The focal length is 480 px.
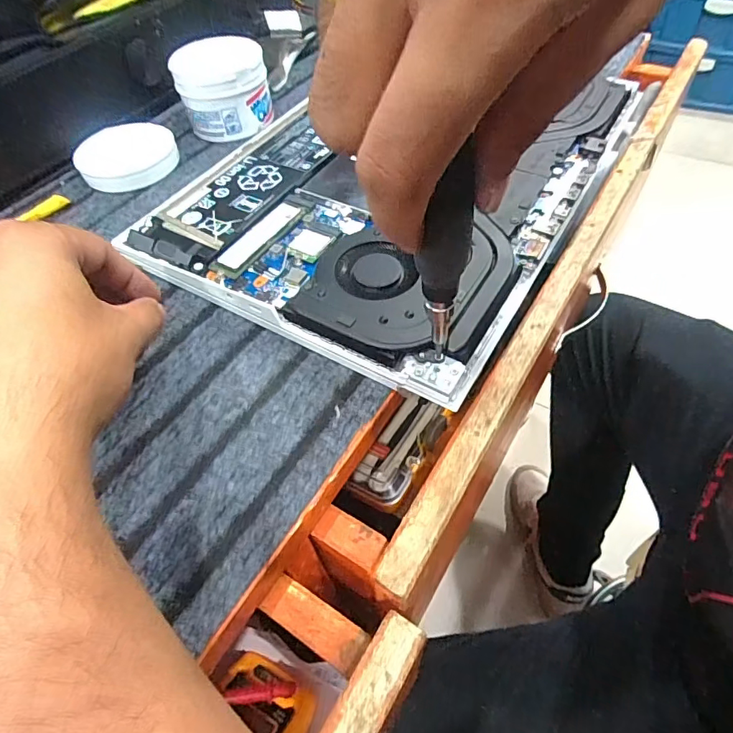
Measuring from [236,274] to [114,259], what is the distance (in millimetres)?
72

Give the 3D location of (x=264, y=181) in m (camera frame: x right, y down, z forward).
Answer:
(-0.072, -0.131, 0.340)

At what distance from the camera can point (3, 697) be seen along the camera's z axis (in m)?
0.11

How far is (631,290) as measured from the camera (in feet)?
6.04

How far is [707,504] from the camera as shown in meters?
0.34

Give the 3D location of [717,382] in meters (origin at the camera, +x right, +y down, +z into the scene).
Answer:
(0.352, 0.016, 0.484)

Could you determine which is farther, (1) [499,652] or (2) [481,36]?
(1) [499,652]

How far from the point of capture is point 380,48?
0.355ft

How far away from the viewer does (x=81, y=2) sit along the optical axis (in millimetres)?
427

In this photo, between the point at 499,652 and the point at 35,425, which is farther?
the point at 499,652

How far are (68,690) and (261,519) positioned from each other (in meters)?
0.11

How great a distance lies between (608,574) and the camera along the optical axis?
2.715 ft

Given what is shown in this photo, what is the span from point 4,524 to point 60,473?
0.02 meters

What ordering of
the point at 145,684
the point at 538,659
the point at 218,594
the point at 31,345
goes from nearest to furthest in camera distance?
the point at 145,684 → the point at 31,345 → the point at 218,594 → the point at 538,659

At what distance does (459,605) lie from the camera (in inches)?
34.27

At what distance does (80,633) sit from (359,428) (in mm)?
146

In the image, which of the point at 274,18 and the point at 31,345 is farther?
the point at 274,18

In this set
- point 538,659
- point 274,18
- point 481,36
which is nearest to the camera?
point 481,36

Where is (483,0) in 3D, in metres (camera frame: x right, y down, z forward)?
(0.022, -0.068, 0.089)

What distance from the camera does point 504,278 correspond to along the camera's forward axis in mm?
269

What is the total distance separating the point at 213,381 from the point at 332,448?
8.0cm

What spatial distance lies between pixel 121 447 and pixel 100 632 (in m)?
0.14

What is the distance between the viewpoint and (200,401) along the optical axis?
10.12 inches
